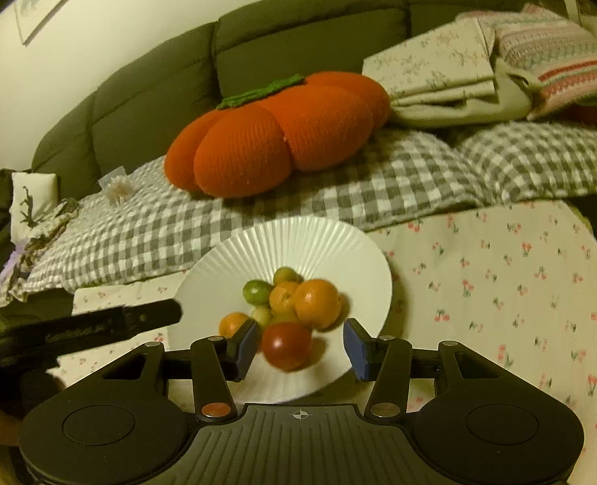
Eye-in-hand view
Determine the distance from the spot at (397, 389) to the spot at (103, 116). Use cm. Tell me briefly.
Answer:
Around 123.6 cm, point to point.
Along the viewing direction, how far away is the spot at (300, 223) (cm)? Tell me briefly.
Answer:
32.4 cm or so.
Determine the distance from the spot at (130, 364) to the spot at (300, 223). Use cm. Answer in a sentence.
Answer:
I'd say 26.4 cm.
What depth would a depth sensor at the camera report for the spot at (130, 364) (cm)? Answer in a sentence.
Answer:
It's about 7.1 cm away.
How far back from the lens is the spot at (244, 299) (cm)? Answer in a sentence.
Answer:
It's roughly 29.8 cm from the lens.
